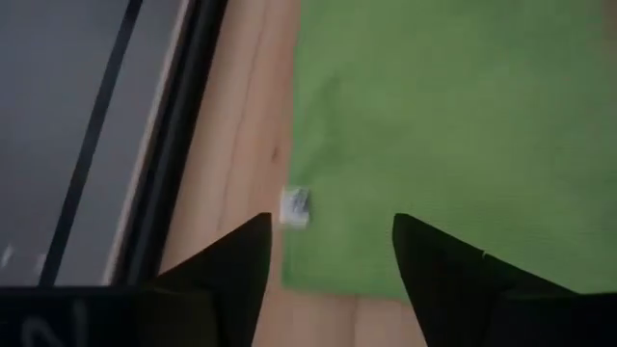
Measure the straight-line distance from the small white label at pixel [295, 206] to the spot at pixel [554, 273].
140 mm

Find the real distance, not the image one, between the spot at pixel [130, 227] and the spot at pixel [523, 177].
231 mm

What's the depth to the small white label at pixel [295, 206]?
190 mm

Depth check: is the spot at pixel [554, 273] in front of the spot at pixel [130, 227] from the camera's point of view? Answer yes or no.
yes

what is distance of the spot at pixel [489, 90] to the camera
182 mm

